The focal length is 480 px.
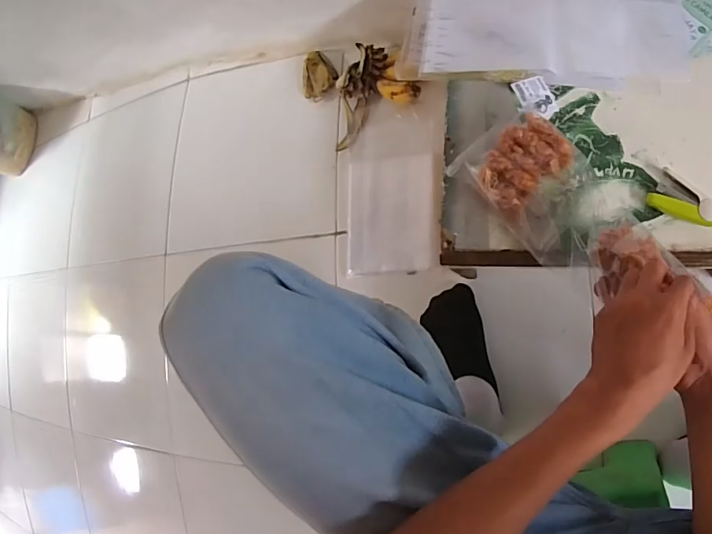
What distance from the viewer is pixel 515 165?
0.496m

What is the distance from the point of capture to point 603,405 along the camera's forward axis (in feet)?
0.985

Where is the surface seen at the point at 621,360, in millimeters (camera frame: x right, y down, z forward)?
(186, 70, 303)

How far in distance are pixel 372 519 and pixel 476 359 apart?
36.1 cm

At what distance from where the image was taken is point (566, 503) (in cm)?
37.7

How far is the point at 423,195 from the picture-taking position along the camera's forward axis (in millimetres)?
753

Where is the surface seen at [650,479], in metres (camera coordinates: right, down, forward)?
(0.356, 0.283, 0.489)

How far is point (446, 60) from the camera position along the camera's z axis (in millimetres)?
565

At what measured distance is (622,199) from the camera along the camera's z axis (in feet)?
1.588

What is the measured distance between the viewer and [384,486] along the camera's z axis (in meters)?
0.340

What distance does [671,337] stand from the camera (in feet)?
0.977

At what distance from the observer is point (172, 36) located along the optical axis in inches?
35.93

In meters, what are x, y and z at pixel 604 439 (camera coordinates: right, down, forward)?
(0.173, 0.129, 0.301)
